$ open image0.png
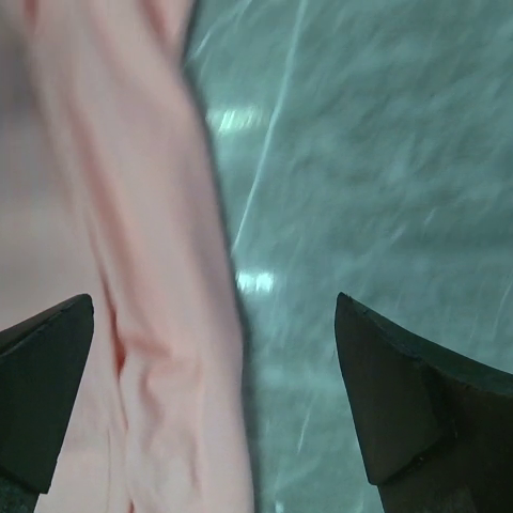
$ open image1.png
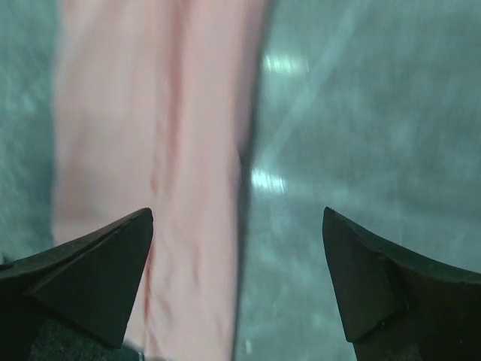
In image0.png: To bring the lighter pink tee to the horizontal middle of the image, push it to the right.
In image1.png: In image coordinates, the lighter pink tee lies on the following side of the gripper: left.
